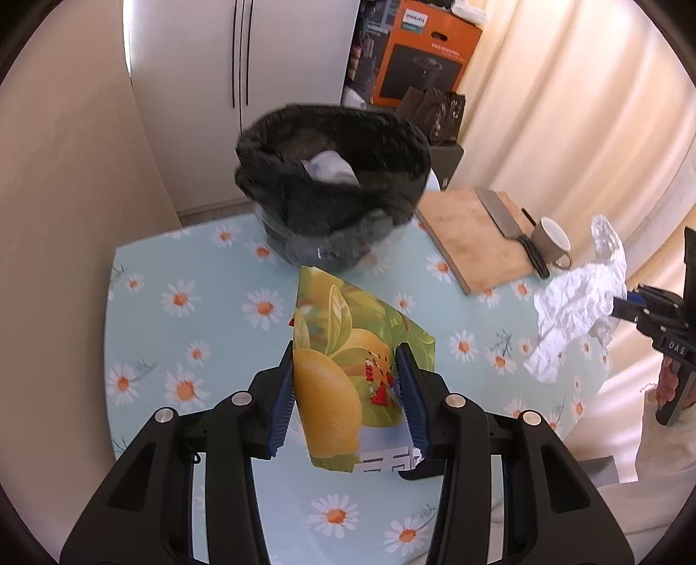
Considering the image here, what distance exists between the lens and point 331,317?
110mm

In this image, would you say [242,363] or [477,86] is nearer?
[242,363]

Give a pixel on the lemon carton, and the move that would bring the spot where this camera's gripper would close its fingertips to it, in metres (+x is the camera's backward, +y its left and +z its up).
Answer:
(348, 370), offset (0.030, -0.001, 0.001)

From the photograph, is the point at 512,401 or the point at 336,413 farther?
the point at 512,401

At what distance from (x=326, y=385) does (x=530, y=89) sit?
1.170 m

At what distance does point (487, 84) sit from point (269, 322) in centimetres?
122.6

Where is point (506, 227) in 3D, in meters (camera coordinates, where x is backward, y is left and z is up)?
(-0.530, -0.366, 0.127)

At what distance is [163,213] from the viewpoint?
0.739 meters

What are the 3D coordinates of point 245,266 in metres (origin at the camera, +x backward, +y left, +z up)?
(-0.386, 0.153, 0.024)

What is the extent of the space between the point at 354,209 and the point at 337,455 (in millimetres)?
216

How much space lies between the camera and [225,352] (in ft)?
1.022

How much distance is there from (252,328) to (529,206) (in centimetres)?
103.1

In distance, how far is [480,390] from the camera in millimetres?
339

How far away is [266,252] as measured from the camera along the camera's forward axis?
40.7 cm

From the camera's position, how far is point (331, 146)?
42.5 centimetres

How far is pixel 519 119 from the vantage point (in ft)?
2.423

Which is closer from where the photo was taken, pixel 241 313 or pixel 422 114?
pixel 241 313

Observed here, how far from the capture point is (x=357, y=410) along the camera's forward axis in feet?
0.319
